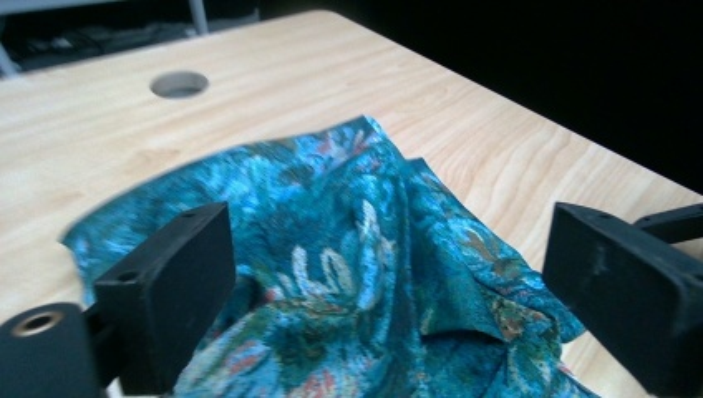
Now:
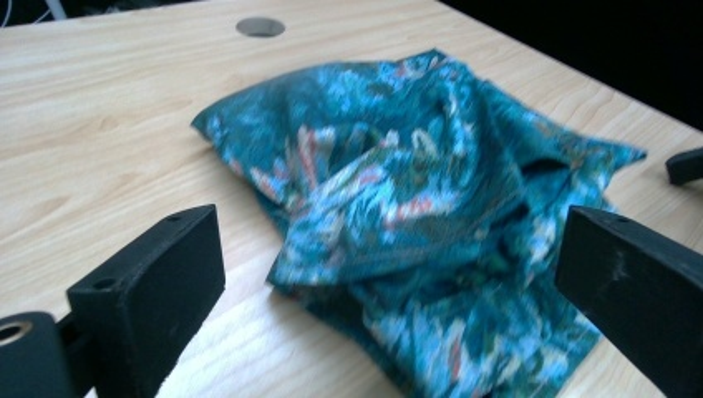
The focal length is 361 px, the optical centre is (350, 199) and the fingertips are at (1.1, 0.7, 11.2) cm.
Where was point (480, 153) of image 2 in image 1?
[394, 304]
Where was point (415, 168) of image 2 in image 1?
[306, 338]
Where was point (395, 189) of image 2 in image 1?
[281, 371]
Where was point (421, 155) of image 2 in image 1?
[315, 318]
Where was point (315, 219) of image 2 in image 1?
out of view
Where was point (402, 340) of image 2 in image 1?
out of view
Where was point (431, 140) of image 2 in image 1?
[344, 263]
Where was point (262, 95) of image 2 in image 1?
[134, 212]
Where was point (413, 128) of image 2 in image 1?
[324, 246]
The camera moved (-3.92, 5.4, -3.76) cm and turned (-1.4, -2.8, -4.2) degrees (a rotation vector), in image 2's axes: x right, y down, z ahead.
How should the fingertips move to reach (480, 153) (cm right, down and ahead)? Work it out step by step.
Same point in image 1: (394, 304)
Lens distortion: small
With the camera's turn undone = (394, 304) rotated by (1.4, 2.8, 4.2) degrees = (404, 299)
Shift in y = 299 - 153 = 146 px
Pixels from centre = 299 - 199 = 100 px
Depth = (focal length * move down - pixels from centre * move ahead) / shift = (361 * 5.4 - 100 * (-3.76)) / 146 = (1949.4 - (-376)) / 146 = 2325.4 / 146 = 15.9 cm
Right of the camera = (x - centre x) * depth / focal length = (480 - 350) * 15.9 / 361 = 5.7 cm
Down from the camera = (y - centre y) * depth / focal length = (153 - 199) * 15.9 / 361 = -2.0 cm
From the fingertips = (right, down, depth) - fingertips = (5.7, -2.0, 15.9) - (1.1, 0.7, 11.2) = (4.6, -2.7, 4.7) cm
If I closed now, would that point be between the fingertips? no
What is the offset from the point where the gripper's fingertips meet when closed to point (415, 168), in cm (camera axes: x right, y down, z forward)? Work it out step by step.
Same point in image 1: (306, 338)
Lens distortion: small
With the camera's turn undone = (306, 338) rotated by (1.4, 2.8, 4.2) degrees = (315, 324)
Shift in y = 324 - 168 = 156 px
Pixels from centre = 324 - 199 = 125 px
Depth = (focal length * move down - pixels from centre * move ahead) / shift = (361 * 5.4 - 125 * (-3.76)) / 156 = (1949.4 - (-470)) / 156 = 2419.4 / 156 = 15.5 cm
Right of the camera = (x - centre x) * depth / focal length = (415 - 350) * 15.5 / 361 = 2.8 cm
Down from the camera = (y - centre y) * depth / focal length = (168 - 199) * 15.5 / 361 = -1.3 cm
From the fingertips = (right, down, depth) - fingertips = (2.8, -1.3, 15.5) - (1.1, 0.7, 11.2) = (1.7, -2.0, 4.3) cm
If I closed now, would that point be between the fingertips? no
